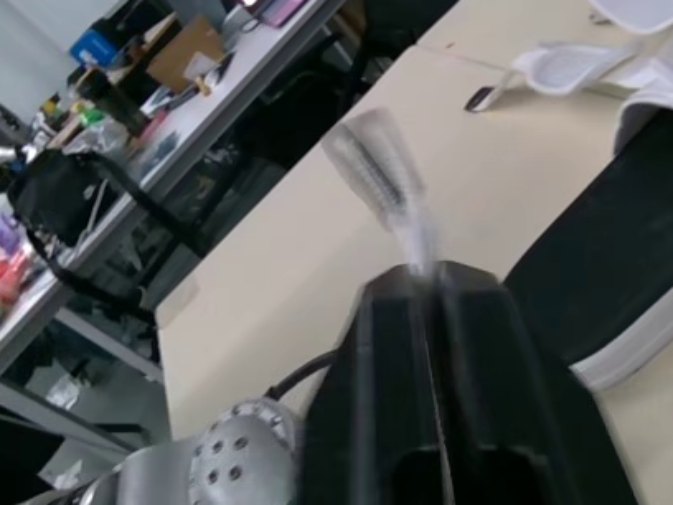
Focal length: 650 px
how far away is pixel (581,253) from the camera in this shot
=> Along the camera's viewing axis, pixel (581,253) is 292mm out.
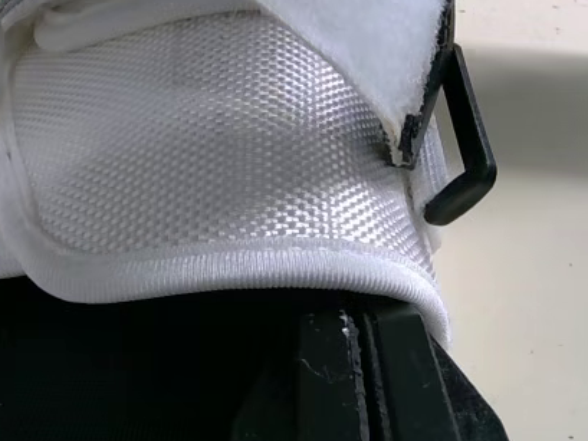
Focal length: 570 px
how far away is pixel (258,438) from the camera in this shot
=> Along the camera's viewing axis, pixel (258,438) is 61mm out.
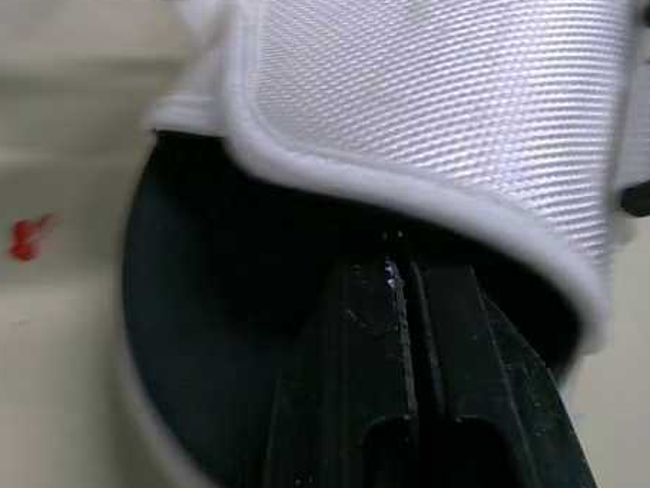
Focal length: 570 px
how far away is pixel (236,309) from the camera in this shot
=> Along the camera's viewing axis, pixel (236,309) is 105mm out.
